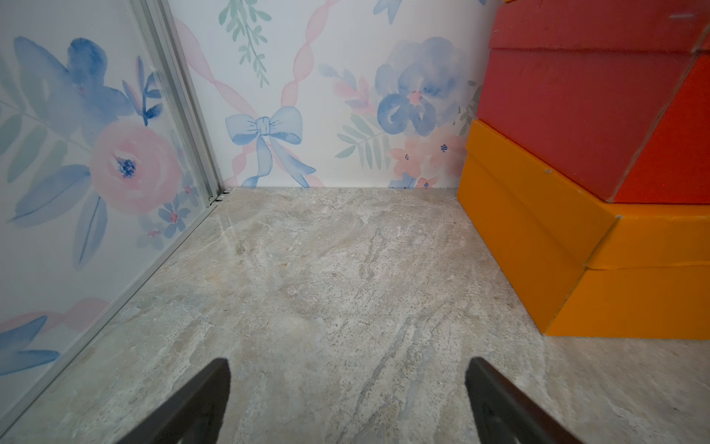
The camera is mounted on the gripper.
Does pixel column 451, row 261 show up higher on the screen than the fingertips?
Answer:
Yes.
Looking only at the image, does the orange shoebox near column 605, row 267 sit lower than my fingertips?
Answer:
No.
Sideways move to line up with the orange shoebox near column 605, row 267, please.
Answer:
Maybe 7.0 inches to the right.
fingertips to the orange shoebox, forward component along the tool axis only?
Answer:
Approximately 3.2 inches.
